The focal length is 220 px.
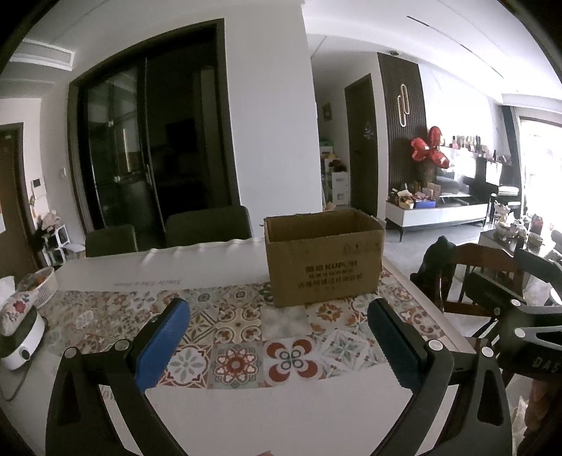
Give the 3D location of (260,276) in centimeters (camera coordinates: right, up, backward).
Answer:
(-4.6, -9.8, -55.2)

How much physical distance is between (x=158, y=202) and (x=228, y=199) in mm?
593

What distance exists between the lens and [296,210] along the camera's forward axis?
1.574 metres

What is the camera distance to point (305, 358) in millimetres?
309

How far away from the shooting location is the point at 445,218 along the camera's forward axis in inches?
83.46

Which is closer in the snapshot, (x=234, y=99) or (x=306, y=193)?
(x=234, y=99)

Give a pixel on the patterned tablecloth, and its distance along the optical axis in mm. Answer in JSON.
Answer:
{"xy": [242, 333], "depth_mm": 371}

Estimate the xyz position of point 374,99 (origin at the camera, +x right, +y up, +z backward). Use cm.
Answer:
(120.8, 175.9, -211.8)

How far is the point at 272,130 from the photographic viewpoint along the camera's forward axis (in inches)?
52.30

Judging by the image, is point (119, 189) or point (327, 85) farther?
point (327, 85)

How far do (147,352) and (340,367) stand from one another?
30.6cm

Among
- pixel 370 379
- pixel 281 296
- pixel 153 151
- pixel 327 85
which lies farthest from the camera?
pixel 327 85

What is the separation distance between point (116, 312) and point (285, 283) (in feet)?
1.469

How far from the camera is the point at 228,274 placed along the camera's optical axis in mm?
575

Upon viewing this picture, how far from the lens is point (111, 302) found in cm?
45.7

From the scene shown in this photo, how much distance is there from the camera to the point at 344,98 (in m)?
2.954

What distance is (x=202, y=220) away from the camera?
829 mm

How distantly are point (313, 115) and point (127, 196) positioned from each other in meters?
1.610
